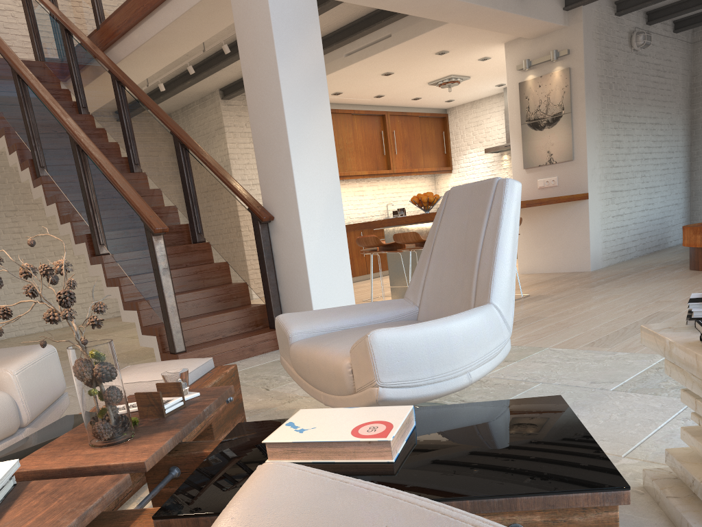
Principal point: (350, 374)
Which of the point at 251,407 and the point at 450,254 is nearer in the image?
the point at 450,254

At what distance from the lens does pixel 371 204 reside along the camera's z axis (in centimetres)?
1077

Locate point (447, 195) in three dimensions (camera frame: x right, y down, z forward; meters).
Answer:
(0.45, -0.84, 2.78)

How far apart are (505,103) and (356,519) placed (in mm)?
10757

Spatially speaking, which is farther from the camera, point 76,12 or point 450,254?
point 76,12

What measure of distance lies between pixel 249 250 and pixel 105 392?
3.53 meters

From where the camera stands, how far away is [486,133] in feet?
35.4

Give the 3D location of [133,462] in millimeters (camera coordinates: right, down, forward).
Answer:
(-536, 216, 1471)

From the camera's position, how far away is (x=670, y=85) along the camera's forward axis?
27.2 ft

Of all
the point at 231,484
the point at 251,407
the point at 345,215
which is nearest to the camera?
the point at 231,484

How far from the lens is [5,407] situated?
2.52 metres

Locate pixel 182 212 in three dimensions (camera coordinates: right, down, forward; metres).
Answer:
(-1.57, -1.51, 5.57)

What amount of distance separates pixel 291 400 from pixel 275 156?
2145 mm

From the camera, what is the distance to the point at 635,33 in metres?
7.31

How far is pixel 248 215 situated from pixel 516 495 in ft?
13.6

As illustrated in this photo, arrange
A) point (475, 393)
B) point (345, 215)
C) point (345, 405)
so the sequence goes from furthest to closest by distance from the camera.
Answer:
1. point (345, 215)
2. point (475, 393)
3. point (345, 405)

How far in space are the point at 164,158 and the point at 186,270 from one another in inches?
51.1

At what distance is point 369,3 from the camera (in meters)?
5.21

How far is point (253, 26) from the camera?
4282mm

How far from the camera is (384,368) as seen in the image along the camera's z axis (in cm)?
199

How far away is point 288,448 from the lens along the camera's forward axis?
4.73ft

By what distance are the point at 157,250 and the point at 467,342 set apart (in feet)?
9.03

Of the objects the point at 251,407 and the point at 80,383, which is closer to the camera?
the point at 80,383
